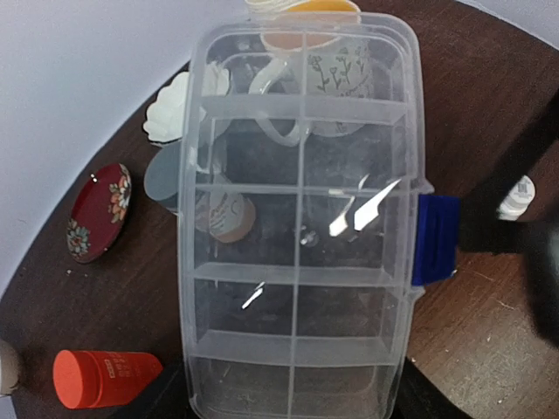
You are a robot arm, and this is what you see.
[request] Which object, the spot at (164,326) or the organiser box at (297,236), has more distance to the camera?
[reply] the spot at (164,326)
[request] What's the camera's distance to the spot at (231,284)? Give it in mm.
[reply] 78mm
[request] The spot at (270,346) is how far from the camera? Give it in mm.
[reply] 77mm
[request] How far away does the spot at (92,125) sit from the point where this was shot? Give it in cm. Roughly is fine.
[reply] 45cm
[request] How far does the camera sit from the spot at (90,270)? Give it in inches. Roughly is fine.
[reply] 14in
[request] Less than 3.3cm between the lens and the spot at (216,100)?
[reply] no
